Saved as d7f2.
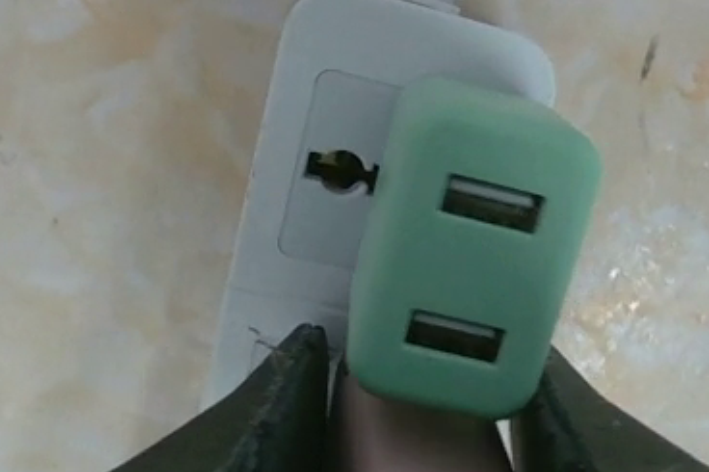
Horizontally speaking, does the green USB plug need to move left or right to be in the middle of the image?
Left
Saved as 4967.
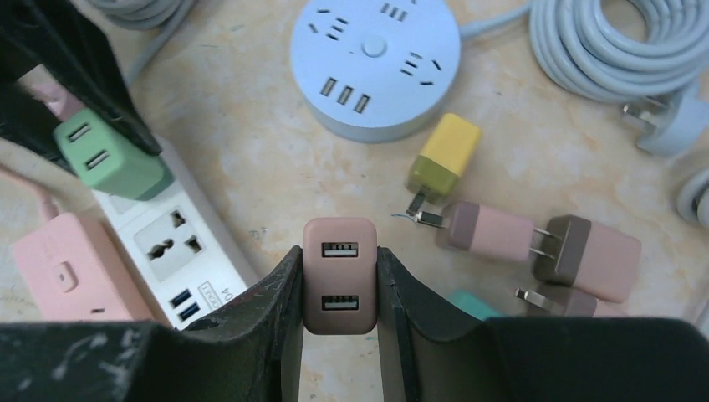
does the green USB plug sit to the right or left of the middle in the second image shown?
Left
